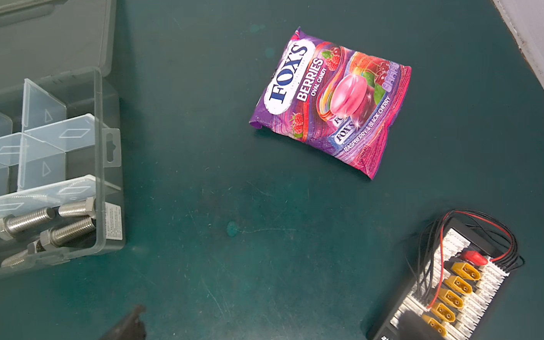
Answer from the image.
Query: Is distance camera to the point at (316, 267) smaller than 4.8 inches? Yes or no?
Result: no
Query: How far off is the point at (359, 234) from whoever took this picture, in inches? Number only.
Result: 10.7
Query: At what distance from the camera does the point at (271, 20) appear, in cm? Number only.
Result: 36.5
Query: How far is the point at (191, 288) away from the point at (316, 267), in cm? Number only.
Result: 13.1
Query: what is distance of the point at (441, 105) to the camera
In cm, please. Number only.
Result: 31.0
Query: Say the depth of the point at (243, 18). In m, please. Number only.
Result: 0.369
